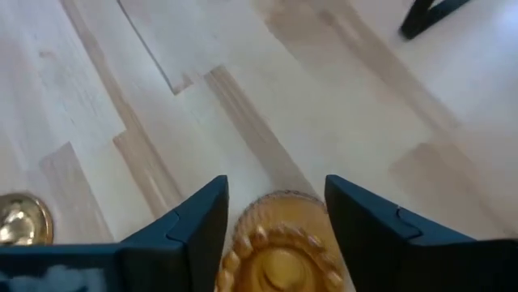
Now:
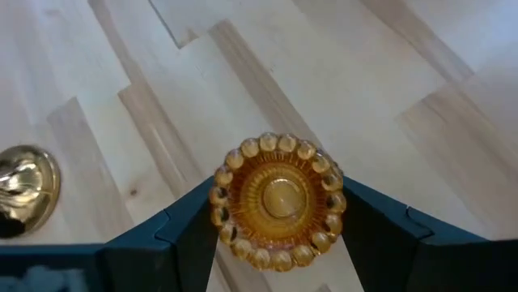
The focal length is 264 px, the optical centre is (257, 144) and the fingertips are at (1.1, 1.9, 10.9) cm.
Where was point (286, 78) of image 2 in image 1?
[281, 125]
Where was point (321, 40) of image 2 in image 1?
[315, 89]
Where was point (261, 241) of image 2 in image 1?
out of view
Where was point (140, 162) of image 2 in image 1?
[136, 212]
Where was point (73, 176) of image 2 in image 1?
[66, 223]
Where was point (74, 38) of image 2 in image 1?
[68, 80]
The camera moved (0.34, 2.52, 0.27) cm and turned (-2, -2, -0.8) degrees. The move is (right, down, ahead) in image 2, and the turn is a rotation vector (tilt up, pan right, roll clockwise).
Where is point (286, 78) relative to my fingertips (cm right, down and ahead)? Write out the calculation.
Match in image 1: (281, 125)
Lens distortion: small
Corrected for the turn = (281, 125) rotated by (2, 2, 0.8) degrees = (291, 116)
Parallax in y = 116 − 78 = 38 px
Pixels from centre = 116 − 144 = -28 px
Depth = (focal length × move down − pixels from centre × move ahead) / parallax = (264 × 2.52 − (-28) × 0.27) / 38 = (665.28 − (-7.56)) / 38 = 672.84 / 38 = 17.7 cm
Right of the camera = (x − centre x) × depth / focal length = (286 − 257) × 17.7 / 264 = 1.9 cm
Down from the camera = (y − centre y) × depth / focal length = (78 − 144) × 17.7 / 264 = -4.4 cm
Offset = (right, down, depth) − fingertips = (1.9, -4.4, 17.7) − (1.1, 1.9, 10.9) = (0.8, -6.3, 6.8) cm
Between the fingers? no
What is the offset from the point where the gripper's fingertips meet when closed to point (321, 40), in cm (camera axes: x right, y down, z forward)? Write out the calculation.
Match in image 1: (315, 89)
Lens distortion: small
Corrected for the turn = (315, 89) rotated by (2, 2, 0.8) degrees = (326, 80)
Parallax in y = 80 − 40 = 40 px
Pixels from centre = 80 − 144 = -64 px
Depth = (focal length × move down − pixels from centre × move ahead) / parallax = (264 × 2.52 − (-64) × 0.27) / 40 = (665.28 − (-17.28)) / 40 = 682.56 / 40 = 17.1 cm
Right of the camera = (x − centre x) × depth / focal length = (321 − 257) × 17.1 / 264 = 4.1 cm
Down from the camera = (y − centre y) × depth / focal length = (40 − 144) × 17.1 / 264 = -6.7 cm
Offset = (right, down, depth) − fingertips = (4.1, -6.7, 17.1) − (1.1, 1.9, 10.9) = (3.0, -8.6, 6.2) cm
Between the fingers? no
